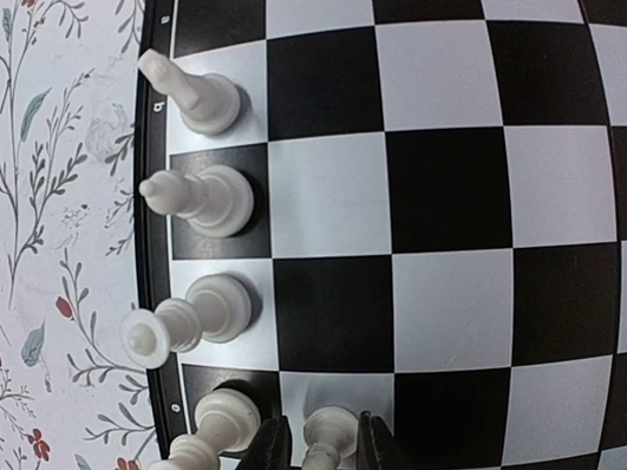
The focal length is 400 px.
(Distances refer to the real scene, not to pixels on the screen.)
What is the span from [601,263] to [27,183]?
217mm

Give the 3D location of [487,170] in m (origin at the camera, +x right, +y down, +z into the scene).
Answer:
(0.044, -0.016, 0.095)

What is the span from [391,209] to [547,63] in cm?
6.1

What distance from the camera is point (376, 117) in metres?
0.101

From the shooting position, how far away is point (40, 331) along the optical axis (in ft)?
0.491

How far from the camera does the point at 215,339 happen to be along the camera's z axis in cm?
10.3

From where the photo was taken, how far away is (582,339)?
89mm

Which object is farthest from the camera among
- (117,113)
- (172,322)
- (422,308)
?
(117,113)

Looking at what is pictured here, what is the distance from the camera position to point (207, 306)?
0.317ft

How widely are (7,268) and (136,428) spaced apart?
0.322ft

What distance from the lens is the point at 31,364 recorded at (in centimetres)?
15.2

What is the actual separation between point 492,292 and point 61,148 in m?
0.168

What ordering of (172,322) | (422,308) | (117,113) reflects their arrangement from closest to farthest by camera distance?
(172,322), (422,308), (117,113)

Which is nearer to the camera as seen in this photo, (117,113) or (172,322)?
(172,322)

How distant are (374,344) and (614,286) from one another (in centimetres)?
6.8

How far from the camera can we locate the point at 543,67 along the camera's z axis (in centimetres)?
9.1

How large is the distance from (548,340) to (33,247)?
19.6 cm

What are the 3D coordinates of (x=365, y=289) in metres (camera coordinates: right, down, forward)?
(0.013, 0.014, 0.102)

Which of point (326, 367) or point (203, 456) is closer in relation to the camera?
point (203, 456)

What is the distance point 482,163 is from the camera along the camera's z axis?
0.095 m

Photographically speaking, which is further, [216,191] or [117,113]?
[117,113]

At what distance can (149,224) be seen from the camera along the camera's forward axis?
0.116 m

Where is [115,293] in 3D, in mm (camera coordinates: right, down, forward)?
(-75, 22, 139)
